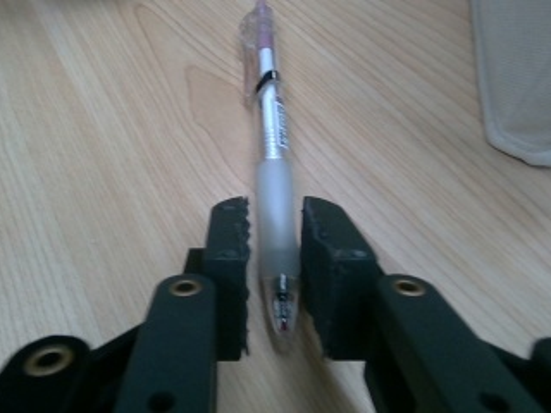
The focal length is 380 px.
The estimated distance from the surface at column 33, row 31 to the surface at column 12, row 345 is fifteen centimetres.
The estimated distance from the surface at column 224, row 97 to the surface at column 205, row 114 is one centimetre.
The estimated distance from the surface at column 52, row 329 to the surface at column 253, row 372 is six centimetres.
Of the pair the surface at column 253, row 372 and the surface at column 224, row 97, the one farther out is the surface at column 224, row 97.
